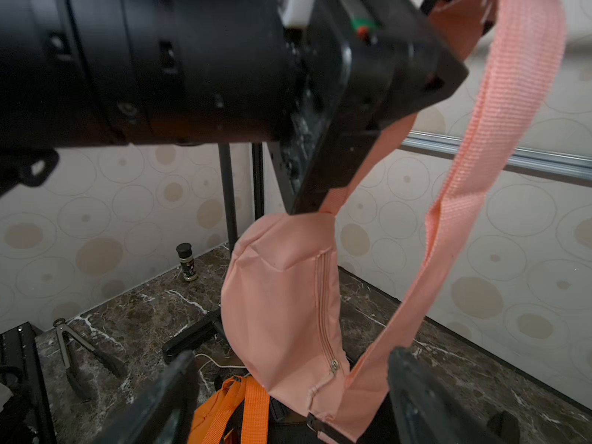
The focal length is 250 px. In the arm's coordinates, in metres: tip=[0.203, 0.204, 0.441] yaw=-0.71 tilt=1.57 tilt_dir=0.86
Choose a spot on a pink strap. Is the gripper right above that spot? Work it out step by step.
Pink strap: at (530, 30)
Going straight down, the gripper lands: below the image
Gap right in the image ≈ 0.073 m
Gap up in the image ≈ 0.036 m
Image right, in the arm's axes = (cos(yaw), sin(yaw)) = (cos(-0.71), sin(-0.71)) = (0.758, -0.652)
Image up, in the arm's axes = (-sin(yaw), cos(yaw)) = (0.652, 0.758)
Move = gap right × image right + gap up × image up = 0.073 × (0.758, -0.652) + 0.036 × (0.652, 0.758) = (0.079, -0.020) m
Goal = tip + move = (0.203, 0.204) + (0.079, -0.020) = (0.282, 0.184) m
Length of the move = √(0.079² + (-0.020)²) = 0.081 m
Lined up (within 0.02 m)? 0.081 ≥ 0.02, so no
